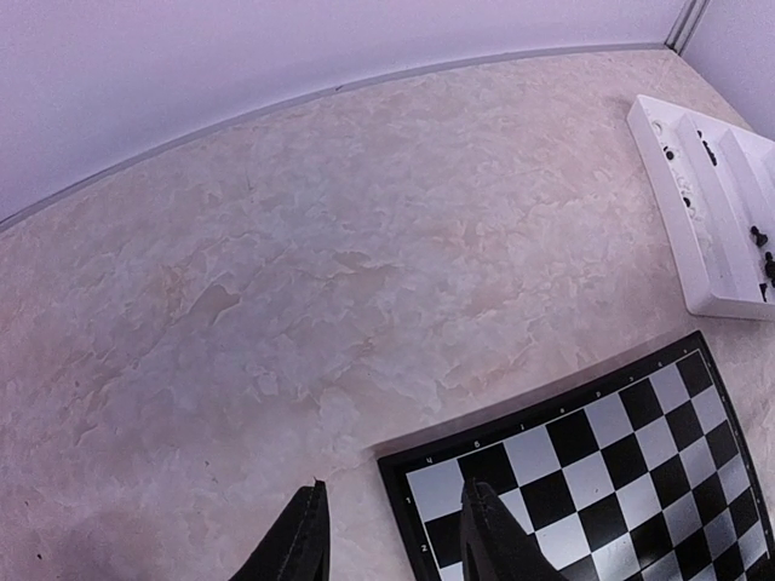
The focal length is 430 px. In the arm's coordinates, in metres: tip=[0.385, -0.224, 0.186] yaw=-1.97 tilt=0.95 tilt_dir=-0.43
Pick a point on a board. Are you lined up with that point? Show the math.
Board: pixel (625, 475)
Going straight down, the gripper lands at: (380, 503)
Error right in the image ≈ 0.166 m
Error up in the image ≈ 0.003 m
Image right, in the arm's axes = (cos(yaw), sin(yaw)) = (cos(-1.97), sin(-1.97)) = (-0.389, -0.921)
Image up, in the arm's axes = (-sin(yaw), cos(yaw)) = (0.921, -0.389)
Move = error right × image right + error up × image up = 0.166 × (-0.389, -0.921) + 0.003 × (0.921, -0.389) = (-0.062, -0.154) m
Target = tip + move = (0.385, -0.224) + (-0.062, -0.154) = (0.323, -0.378) m
Length of the move = √((-0.062)² + (-0.154)²) = 0.166 m
Lined up (within 0.02 m)? 0.166 ≥ 0.02, so no
